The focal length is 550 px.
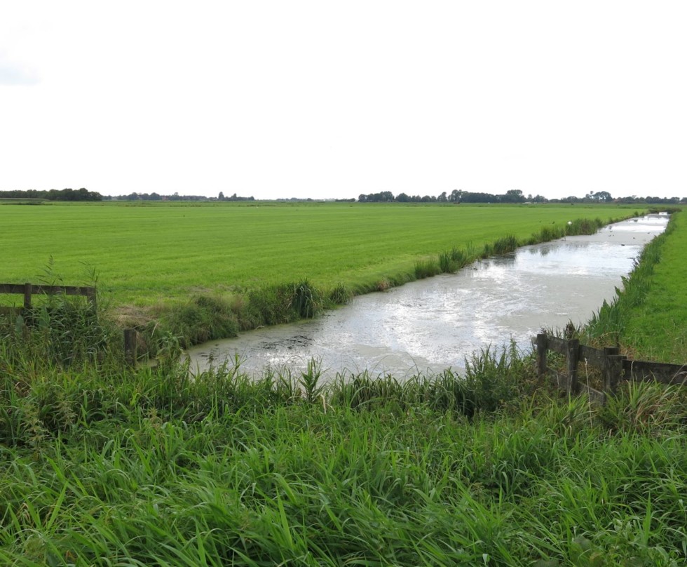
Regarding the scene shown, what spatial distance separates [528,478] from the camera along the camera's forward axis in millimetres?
5156

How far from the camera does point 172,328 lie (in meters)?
13.3

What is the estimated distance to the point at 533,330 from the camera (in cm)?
1534

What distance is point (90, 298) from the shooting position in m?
10.7

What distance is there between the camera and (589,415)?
22.5 feet

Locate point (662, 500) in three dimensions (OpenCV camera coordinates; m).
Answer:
(2.66, 1.81, 4.61)

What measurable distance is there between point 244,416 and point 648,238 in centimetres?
5522

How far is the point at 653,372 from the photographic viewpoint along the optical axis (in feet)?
23.0

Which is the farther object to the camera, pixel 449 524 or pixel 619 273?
pixel 619 273

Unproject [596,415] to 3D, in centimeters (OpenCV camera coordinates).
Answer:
(318, 166, 696)

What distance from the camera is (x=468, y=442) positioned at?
19.1 feet

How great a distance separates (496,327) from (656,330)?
13.5ft

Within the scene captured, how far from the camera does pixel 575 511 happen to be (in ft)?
14.0

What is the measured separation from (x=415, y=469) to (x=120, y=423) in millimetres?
3634

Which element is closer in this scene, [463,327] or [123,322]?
[123,322]

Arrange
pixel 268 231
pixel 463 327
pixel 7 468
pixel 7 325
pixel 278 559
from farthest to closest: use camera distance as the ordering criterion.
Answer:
pixel 268 231 > pixel 463 327 > pixel 7 325 > pixel 7 468 > pixel 278 559

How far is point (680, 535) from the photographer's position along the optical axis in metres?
4.12

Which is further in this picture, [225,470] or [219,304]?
[219,304]

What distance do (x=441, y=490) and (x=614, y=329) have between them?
8760mm

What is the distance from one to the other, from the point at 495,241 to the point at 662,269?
587 inches

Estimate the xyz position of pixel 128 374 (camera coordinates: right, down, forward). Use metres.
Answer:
(-3.01, 1.27, 7.75)

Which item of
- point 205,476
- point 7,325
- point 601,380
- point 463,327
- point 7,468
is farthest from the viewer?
point 463,327

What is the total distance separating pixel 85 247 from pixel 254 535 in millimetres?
33081
